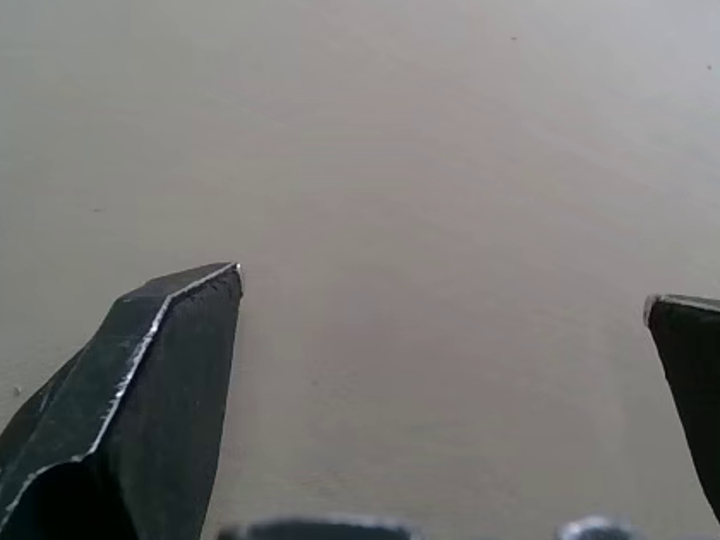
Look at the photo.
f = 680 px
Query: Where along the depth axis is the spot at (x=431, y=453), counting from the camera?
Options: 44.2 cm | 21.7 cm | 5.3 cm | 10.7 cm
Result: 10.7 cm
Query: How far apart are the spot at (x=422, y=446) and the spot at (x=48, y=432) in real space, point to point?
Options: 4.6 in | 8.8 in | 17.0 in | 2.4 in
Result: 2.4 in
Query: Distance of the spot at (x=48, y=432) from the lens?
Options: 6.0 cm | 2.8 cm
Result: 6.0 cm
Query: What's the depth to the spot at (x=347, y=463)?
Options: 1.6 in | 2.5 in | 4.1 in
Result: 4.1 in
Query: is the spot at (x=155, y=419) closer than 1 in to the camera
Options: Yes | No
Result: No
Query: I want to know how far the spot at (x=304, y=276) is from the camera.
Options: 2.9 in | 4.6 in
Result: 4.6 in
